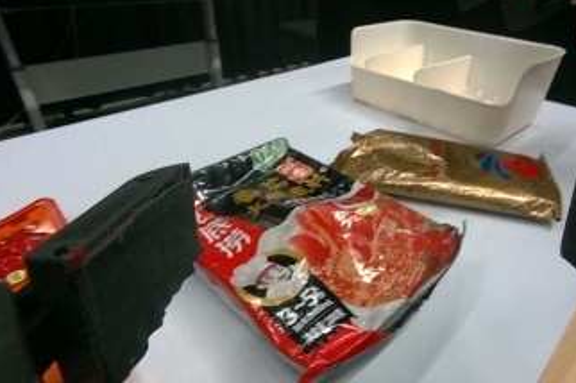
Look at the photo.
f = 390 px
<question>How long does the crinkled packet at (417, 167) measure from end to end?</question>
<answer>Approx. 18.8 centimeters.</answer>
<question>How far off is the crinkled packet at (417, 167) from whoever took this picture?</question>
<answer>Approx. 34.0 centimeters.</answer>
